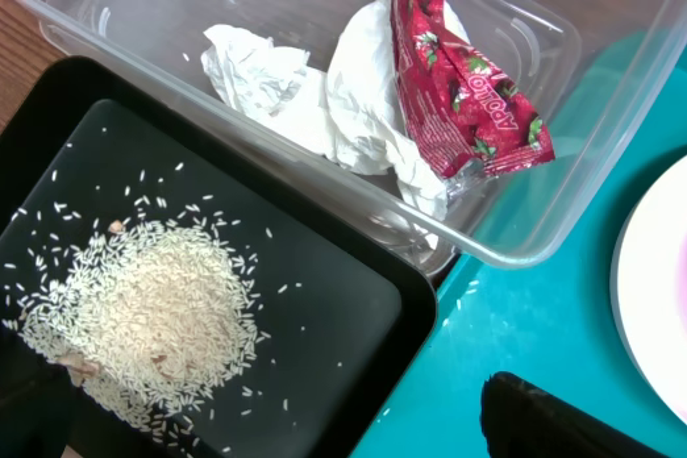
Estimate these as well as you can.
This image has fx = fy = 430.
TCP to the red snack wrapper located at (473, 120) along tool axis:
14.3 cm
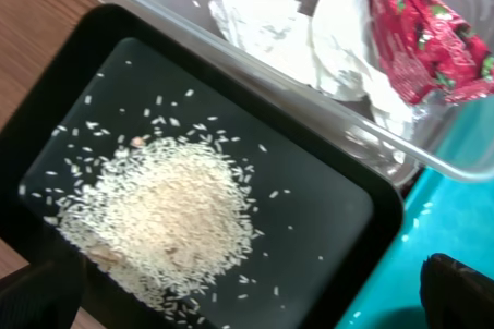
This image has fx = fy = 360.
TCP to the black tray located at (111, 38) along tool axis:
22.7 cm
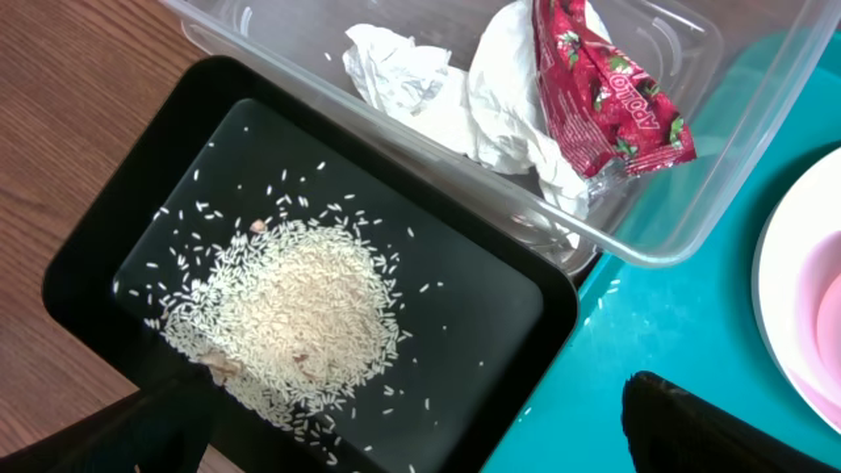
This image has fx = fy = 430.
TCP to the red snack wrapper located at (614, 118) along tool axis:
14.3 cm
